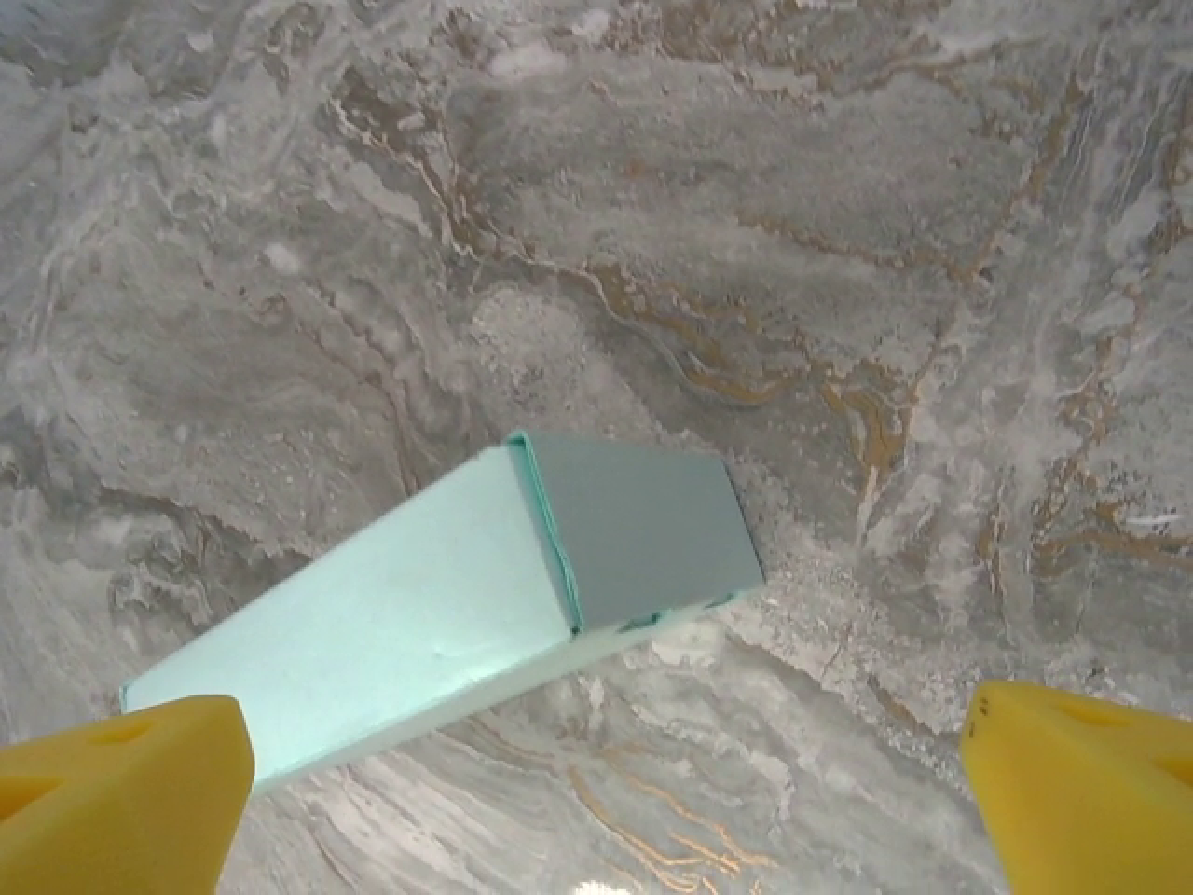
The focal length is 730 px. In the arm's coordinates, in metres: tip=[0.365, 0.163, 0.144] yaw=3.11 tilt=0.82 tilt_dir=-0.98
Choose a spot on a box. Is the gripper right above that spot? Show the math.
Box: at (448, 597)
Going straight down, the gripper lands at: (853, 651)
Error right in the picture: about -0.052 m
Error up in the picture: about 0.016 m
Picture right, in the arm's axes = (cos(yaw), sin(yaw)) = (cos(3.11), sin(3.11)) = (-1.000, 0.032)
Picture up, in the arm's axes = (-sin(yaw), cos(yaw)) = (-0.032, -1.000)
Move = error right * picture right + error up * picture up = -0.052 * (-1.000, 0.032) + 0.016 * (-0.032, -1.000) = (0.051, -0.018) m
New position = tip + move = (0.365, 0.163) + (0.051, -0.018) = (0.416, 0.145) m
Distance to move = sqrt(0.051^2 + (-0.018)^2) = 0.054 m
Lined up (within 0.02 m)? 0.054 >= 0.02, so no
